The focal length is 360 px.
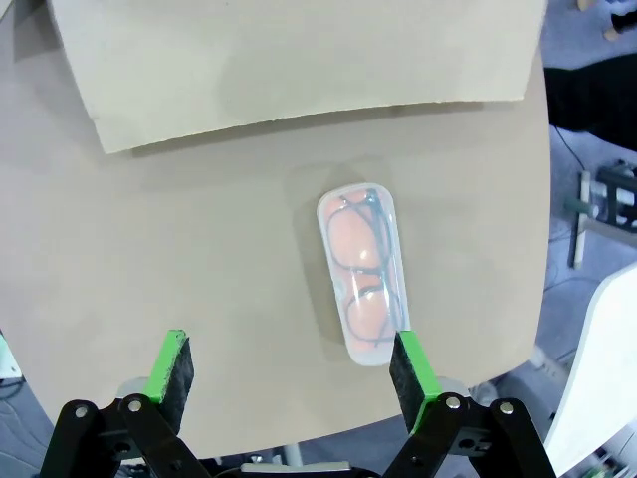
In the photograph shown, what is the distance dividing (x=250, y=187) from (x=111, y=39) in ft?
0.498

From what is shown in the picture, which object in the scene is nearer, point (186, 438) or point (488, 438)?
point (488, 438)

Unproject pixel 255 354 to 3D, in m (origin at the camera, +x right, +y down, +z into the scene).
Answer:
(-0.058, 0.099, 0.318)

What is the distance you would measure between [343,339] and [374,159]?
0.546ft

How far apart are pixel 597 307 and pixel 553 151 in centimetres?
120.2

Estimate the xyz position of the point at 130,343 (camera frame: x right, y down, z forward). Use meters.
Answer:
(-0.172, 0.088, 0.290)

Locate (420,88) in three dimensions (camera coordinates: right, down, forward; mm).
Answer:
(74, -115, 238)

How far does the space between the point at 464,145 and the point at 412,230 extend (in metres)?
0.092

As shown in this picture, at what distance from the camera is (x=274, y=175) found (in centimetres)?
27.4

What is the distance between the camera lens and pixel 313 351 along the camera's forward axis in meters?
0.330

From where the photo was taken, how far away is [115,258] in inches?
10.46

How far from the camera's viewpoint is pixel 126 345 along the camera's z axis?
0.951 feet

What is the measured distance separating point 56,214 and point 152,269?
0.325ft

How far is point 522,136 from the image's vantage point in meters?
0.312

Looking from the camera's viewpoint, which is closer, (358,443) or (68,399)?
(68,399)

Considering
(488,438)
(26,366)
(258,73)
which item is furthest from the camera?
(26,366)

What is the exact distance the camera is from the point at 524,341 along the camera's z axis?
0.400 metres

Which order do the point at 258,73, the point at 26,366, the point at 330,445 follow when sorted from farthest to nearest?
the point at 330,445
the point at 26,366
the point at 258,73

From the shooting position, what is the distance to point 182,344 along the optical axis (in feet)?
0.412

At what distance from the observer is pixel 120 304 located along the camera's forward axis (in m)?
0.278

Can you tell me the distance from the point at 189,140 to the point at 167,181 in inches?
1.40

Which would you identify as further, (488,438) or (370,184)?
(370,184)

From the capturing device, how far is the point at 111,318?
27.9 centimetres
